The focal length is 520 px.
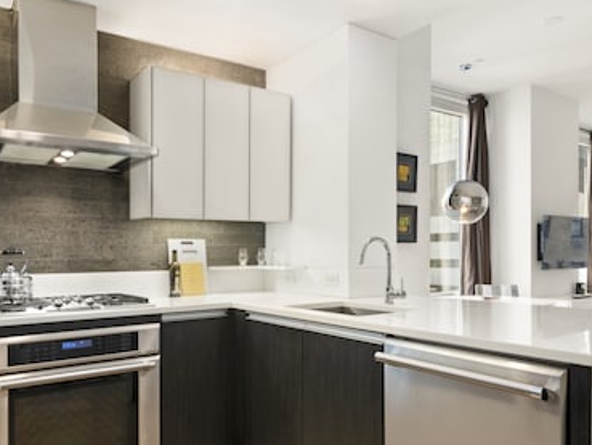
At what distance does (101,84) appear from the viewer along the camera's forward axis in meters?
3.13

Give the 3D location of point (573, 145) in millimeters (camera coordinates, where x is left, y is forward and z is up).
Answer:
(-2967, 5829, 812)

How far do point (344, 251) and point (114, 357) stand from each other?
1.41m

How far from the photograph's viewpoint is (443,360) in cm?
166

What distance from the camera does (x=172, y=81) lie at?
9.98 feet

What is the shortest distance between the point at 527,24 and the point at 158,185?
108 inches

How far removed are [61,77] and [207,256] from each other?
140cm

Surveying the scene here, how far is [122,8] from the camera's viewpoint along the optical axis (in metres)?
2.89

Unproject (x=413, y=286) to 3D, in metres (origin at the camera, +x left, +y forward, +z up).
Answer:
(-0.80, 3.61, -0.45)

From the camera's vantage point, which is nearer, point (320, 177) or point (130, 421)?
point (130, 421)

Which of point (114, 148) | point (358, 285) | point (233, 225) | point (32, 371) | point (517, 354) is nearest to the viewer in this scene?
point (517, 354)

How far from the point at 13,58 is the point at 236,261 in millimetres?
1809

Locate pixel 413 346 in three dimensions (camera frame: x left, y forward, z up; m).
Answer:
(-0.39, 1.77, -0.42)

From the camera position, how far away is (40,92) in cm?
266

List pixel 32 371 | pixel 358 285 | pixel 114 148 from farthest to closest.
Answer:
pixel 358 285 > pixel 114 148 > pixel 32 371

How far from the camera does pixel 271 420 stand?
8.06 ft

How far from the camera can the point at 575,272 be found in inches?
234

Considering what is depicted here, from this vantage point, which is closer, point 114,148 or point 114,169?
point 114,148

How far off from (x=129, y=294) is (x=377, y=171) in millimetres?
1671

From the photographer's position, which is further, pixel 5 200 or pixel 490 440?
pixel 5 200

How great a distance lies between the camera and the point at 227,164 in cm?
323

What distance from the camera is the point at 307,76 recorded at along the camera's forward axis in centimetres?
343

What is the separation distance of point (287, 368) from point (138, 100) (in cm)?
181
